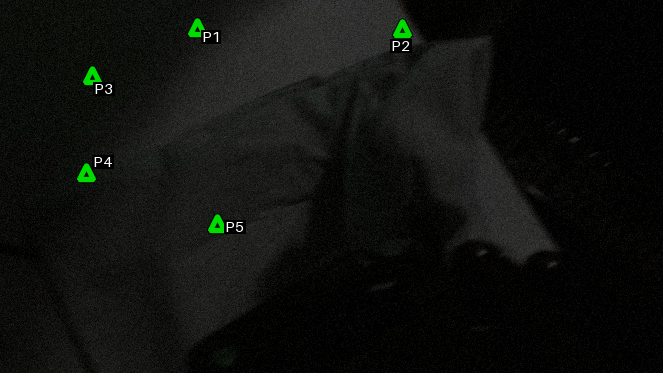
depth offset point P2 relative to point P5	3.2 inches
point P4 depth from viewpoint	9.6 inches
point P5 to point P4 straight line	3.3 inches
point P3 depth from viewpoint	9.6 inches
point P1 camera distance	10.3 inches
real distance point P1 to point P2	5.7 inches
